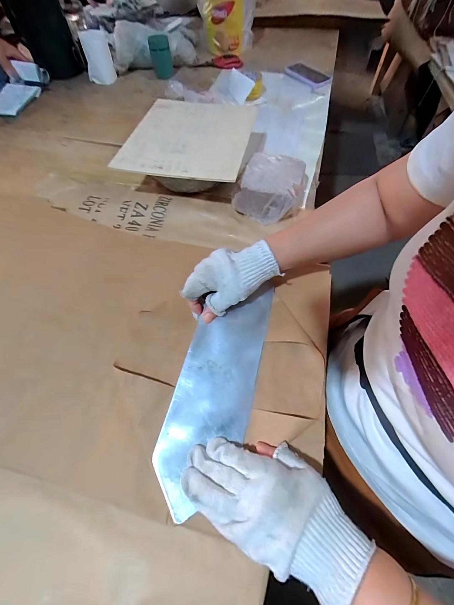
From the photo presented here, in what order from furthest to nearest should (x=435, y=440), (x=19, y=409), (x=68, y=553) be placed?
(x=19, y=409), (x=68, y=553), (x=435, y=440)

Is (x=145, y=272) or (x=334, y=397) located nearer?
(x=334, y=397)

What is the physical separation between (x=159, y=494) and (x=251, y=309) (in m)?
0.250

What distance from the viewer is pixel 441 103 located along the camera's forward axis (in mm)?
1154

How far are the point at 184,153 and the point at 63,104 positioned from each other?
26.57 inches

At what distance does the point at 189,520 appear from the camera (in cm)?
27.6

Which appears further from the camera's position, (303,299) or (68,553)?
(303,299)

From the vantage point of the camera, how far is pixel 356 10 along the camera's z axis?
1.246m

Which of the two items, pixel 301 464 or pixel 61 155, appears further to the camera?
pixel 61 155

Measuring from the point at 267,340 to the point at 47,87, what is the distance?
47.31 inches

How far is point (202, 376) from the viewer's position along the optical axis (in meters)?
0.347

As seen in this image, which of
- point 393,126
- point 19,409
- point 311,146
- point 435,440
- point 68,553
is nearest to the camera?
point 435,440

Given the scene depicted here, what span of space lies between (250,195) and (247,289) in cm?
21.7

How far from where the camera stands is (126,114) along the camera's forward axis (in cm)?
78.1

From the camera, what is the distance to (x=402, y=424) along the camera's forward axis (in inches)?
9.81

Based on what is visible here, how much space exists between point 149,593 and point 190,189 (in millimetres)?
582

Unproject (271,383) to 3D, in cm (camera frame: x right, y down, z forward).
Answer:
(5.8, 10.6, 34.5)

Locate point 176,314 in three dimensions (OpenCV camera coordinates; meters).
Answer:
(-0.076, 0.019, 0.399)

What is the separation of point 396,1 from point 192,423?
2.566 metres

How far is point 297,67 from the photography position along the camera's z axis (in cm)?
86.6

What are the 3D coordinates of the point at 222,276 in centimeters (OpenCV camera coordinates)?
(-0.6, -3.4, 35.2)

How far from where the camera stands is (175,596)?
0.808 feet

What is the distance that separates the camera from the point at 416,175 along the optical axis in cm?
28.5
